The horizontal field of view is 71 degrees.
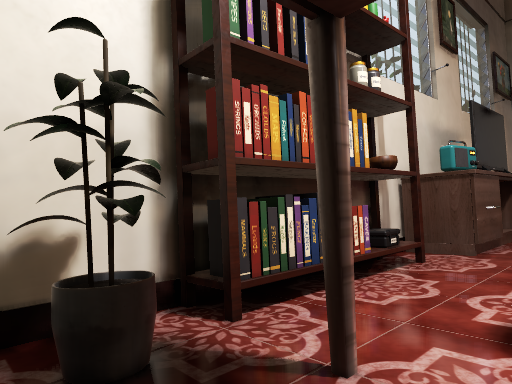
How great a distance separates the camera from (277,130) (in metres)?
1.128

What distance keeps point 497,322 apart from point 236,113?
836 mm

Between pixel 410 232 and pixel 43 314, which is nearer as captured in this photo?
pixel 43 314

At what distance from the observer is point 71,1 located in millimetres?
989

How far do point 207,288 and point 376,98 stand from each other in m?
1.085

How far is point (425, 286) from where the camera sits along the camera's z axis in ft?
4.107

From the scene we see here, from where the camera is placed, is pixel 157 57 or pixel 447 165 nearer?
pixel 157 57

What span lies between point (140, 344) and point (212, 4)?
2.881ft

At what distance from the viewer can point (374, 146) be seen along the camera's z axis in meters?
1.937

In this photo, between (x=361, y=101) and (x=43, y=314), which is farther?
(x=361, y=101)

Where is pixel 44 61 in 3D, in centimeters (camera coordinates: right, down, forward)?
(-54.6, -33.7, 93.4)

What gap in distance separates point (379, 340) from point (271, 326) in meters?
0.259

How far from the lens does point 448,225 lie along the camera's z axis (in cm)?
196.9

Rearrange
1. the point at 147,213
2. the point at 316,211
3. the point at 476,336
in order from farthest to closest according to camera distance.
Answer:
1. the point at 316,211
2. the point at 147,213
3. the point at 476,336

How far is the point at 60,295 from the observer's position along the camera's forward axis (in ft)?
2.061

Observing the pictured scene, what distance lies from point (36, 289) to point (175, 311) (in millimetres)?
375

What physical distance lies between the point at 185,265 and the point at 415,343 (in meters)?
0.665

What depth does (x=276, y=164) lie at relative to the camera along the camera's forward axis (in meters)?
1.098

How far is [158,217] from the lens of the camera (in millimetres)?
1120

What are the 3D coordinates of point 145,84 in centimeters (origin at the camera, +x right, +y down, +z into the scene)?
(-34.2, -33.3, 112.0)

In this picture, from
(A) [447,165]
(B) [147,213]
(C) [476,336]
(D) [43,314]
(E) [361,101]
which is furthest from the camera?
(A) [447,165]

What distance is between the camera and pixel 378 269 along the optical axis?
5.321 ft

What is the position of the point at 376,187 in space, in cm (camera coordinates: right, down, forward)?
(64.0, -2.4, 192.2)
